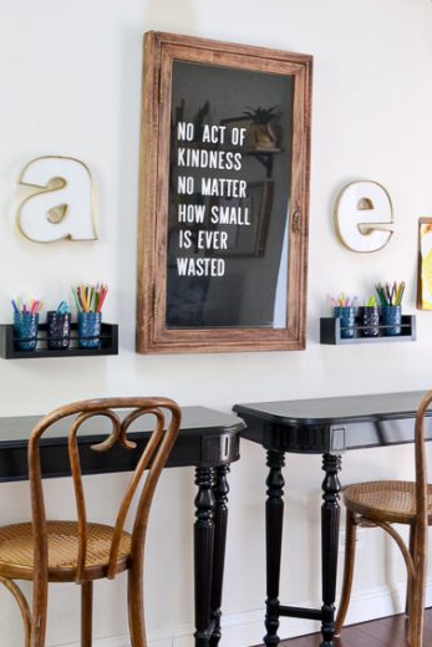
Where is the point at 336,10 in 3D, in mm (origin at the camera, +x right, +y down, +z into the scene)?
(449, -1165, 3510)

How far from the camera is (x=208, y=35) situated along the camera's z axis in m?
3.20

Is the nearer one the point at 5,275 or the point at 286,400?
the point at 5,275

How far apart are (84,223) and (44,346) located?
0.41 meters

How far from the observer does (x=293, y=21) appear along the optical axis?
3401 millimetres

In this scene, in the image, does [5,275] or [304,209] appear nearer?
[5,275]

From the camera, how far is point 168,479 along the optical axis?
317 centimetres

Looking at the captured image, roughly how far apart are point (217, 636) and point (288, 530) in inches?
20.3

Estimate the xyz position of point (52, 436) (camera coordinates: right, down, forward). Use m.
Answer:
(-0.43, 0.30, 2.53)

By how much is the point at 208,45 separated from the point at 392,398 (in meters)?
1.43

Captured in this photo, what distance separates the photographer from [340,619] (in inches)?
136

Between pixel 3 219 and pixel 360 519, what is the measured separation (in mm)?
1588

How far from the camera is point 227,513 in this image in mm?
3055

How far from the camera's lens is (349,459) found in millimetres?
3608

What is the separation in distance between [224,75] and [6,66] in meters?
0.76

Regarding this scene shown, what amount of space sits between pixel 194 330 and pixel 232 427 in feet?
1.55

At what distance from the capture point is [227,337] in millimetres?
3250

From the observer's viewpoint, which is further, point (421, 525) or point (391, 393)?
point (391, 393)

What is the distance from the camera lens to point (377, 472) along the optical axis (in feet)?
12.1

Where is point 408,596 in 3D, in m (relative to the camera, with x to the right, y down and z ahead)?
(0.66, 0.94, 3.34)

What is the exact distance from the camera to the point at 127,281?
10.2 ft
